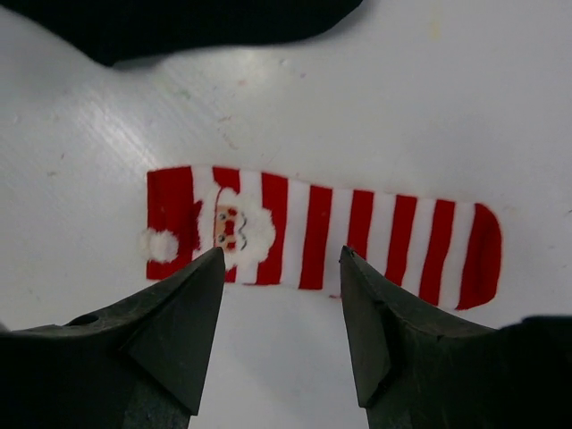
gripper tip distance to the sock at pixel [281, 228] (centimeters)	9.5
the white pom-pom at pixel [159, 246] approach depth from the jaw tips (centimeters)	5.0
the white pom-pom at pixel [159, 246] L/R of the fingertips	left
